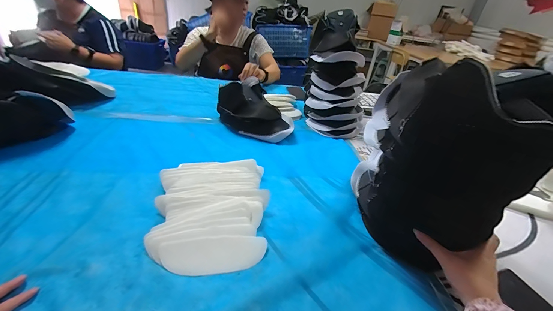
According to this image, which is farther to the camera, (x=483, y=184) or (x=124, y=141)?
(x=124, y=141)

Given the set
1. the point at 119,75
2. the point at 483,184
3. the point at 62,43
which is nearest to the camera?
the point at 483,184

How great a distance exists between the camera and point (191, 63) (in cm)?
128.7

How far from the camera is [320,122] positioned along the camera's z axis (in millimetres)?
868

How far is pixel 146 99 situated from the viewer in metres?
1.00

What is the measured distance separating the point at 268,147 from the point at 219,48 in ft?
2.73

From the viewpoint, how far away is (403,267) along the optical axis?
0.45 m

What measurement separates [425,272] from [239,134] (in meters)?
0.57

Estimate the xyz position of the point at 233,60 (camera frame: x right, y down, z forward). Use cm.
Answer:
(-22.6, -50.7, 134.1)

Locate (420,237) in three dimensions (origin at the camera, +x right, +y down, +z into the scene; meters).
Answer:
(0.234, 0.133, 0.411)

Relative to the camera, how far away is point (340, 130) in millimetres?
824

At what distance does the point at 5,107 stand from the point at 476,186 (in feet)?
3.19

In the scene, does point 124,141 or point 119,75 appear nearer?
point 124,141

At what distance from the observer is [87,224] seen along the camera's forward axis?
0.44 m

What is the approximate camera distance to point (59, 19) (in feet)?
5.91

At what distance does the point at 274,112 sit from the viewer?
800 millimetres

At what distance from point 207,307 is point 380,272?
289 millimetres

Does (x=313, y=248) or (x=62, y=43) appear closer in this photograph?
(x=313, y=248)

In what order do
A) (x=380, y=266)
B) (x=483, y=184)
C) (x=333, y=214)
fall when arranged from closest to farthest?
(x=483, y=184)
(x=380, y=266)
(x=333, y=214)

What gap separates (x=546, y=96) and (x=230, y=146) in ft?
2.03

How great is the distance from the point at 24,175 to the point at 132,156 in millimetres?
209

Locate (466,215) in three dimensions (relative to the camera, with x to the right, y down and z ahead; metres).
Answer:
(0.277, 0.087, 0.367)

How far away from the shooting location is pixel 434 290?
0.42 meters
